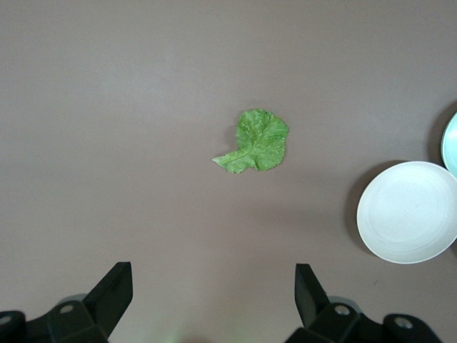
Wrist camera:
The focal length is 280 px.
I need the approach-axis distance from the fingertips to the leaf at (x=262, y=132). (Unit: cm)
43 centimeters
Operator question: how far should I jog the arm left/right and up/down to center on the leaf at (x=262, y=132) in cm?
right: 8 centimeters and up: 11 centimeters
